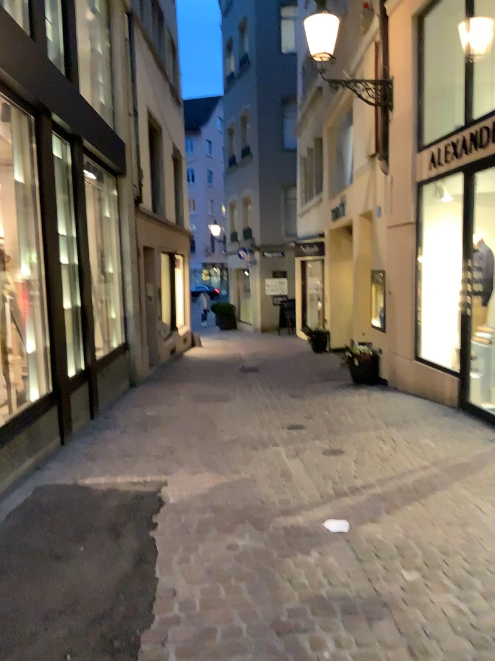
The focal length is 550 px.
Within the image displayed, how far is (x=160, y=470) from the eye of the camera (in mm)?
4301

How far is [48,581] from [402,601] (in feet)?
5.35

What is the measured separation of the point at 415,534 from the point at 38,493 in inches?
97.9

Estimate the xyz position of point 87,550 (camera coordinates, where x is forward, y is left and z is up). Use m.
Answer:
(2.92, 0.85, -1.21)

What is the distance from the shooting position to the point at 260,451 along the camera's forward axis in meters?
4.74

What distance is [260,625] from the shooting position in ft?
7.37

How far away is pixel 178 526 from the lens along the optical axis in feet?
10.5

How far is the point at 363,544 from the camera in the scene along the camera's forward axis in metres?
2.93

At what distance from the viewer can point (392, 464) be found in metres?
4.21

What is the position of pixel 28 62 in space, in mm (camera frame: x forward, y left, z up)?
(4074, 1619, 1937)

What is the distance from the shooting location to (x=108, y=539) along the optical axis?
304cm

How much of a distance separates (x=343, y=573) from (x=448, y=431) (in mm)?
2689

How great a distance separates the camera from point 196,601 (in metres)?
2.41

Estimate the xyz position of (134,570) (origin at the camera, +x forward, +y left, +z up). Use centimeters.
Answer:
(270, 55, -121)

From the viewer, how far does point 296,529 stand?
123 inches
